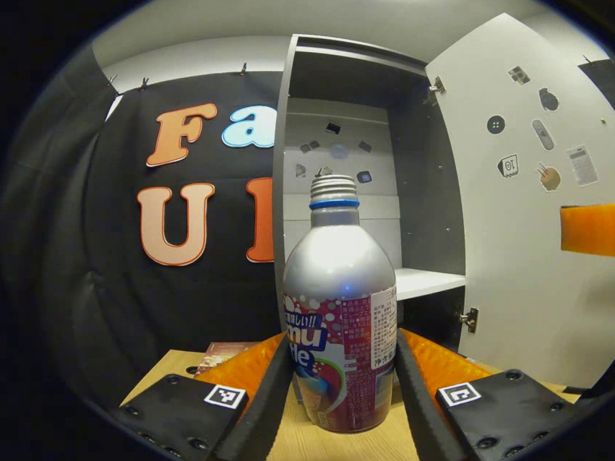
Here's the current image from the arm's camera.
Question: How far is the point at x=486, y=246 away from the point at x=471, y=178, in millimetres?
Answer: 153 mm

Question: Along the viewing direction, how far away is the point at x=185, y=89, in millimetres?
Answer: 774 mm

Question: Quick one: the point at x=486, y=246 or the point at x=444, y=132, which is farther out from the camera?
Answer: the point at x=444, y=132

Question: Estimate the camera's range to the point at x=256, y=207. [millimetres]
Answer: 764 mm

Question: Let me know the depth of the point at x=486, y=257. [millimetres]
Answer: 325 mm

